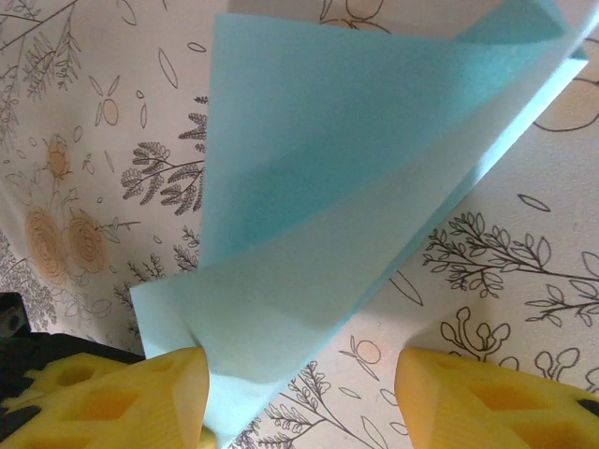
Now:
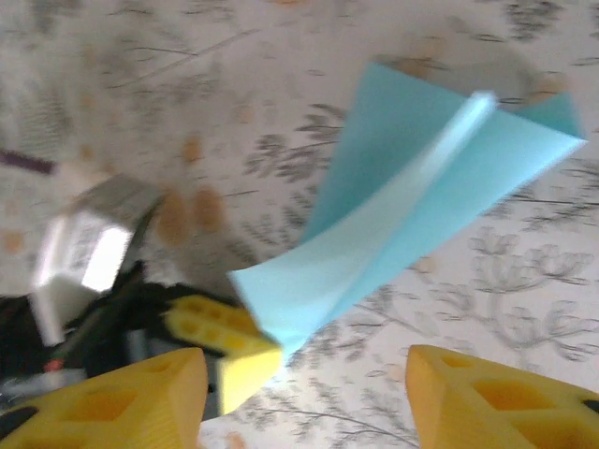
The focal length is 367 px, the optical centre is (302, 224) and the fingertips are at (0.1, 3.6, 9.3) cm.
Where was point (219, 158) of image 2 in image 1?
[91, 174]
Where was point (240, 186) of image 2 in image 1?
[119, 214]
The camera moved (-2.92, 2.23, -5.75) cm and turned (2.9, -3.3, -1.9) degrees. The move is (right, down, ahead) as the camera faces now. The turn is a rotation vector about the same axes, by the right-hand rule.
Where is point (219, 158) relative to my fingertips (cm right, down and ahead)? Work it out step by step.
Same point in image 1: (91, 174)
Lens distortion: small
Corrected for the turn = (91, 174) rotated by (-2.9, 3.3, 1.9) degrees = (121, 188)
Parallax in x = 121 − 219 = -98 px
Pixels from centre = 121 − 302 = -181 px
Depth = (focal length × move right − pixels from centre × move ahead) / parallax = (367 × (-2.92) − (-181) × (-5.75)) / (-98) = (-1071.64 − 1040.75) / (-98) = -2112.39 / (-98) = 21.6 cm
Right of the camera = (x − centre x) × depth / focal length = (219 − 302) × 21.6 / 367 = -4.9 cm
Down from the camera = (y − centre y) × depth / focal length = (158 − 224) × 21.6 / 367 = -3.9 cm
Offset = (right, down, depth) − fingertips = (-4.9, -3.9, 21.6) − (0.1, 3.6, 9.3) = (-5.0, -7.5, 12.3) cm
Between the fingers? no
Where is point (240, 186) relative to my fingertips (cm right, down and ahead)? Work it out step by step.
Same point in image 1: (119, 214)
Lens distortion: small
Corrected for the turn = (119, 214) rotated by (-2.9, 3.3, 1.9) degrees = (145, 227)
Parallax in x = 145 − 240 = -95 px
Pixels from centre = 145 − 302 = -157 px
Depth = (focal length × move right − pixels from centre × move ahead) / parallax = (367 × (-2.92) − (-157) × (-5.75)) / (-95) = (-1071.64 − 902.75) / (-95) = -1974.39 / (-95) = 20.8 cm
Right of the camera = (x − centre x) × depth / focal length = (240 − 302) × 20.8 / 367 = -3.5 cm
Down from the camera = (y − centre y) × depth / focal length = (186 − 224) × 20.8 / 367 = -2.2 cm
Offset = (right, down, depth) − fingertips = (-3.5, -2.2, 20.8) − (0.1, 3.6, 9.3) = (-3.6, -5.8, 11.5) cm
Between the fingers? no
